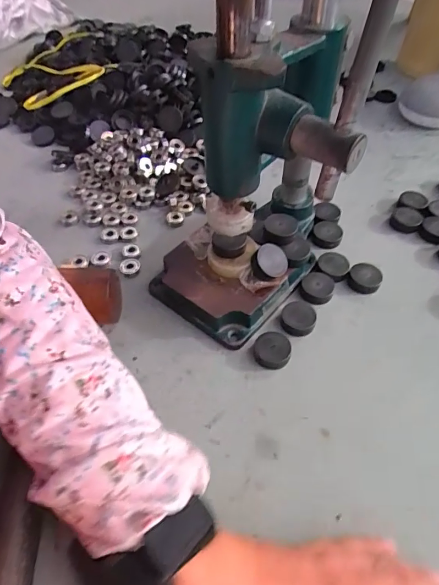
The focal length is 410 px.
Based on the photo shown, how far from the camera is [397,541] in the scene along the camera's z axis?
279 mm

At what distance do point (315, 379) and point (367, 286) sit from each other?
4.61 inches

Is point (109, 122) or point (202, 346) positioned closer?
point (202, 346)

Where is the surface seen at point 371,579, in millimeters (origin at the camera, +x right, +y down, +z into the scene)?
(88, 165, 237)

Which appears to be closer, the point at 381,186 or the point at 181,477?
the point at 181,477

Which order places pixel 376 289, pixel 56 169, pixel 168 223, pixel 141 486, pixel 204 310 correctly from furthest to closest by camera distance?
1. pixel 56 169
2. pixel 168 223
3. pixel 376 289
4. pixel 204 310
5. pixel 141 486

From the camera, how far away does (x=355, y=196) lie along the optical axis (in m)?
0.507

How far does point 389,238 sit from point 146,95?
0.380 meters

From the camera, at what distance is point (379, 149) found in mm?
574

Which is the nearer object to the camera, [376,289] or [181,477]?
[181,477]

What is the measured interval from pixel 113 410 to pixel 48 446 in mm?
40

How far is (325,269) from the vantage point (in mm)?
427

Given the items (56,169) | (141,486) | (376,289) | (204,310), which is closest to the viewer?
(141,486)

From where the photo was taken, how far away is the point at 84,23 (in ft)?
2.579

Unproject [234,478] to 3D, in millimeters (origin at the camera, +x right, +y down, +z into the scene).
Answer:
(11, 141, 312)

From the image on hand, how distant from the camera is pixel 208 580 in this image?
212 millimetres

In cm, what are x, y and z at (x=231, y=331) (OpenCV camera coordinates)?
(1.2, 3.7, 38.5)

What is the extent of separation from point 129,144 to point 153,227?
141mm

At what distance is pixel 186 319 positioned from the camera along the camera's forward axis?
0.400m

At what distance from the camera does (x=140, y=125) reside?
567mm

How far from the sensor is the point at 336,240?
0.458 metres

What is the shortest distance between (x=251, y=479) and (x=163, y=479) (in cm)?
11.0

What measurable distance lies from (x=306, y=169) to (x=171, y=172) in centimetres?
18.6
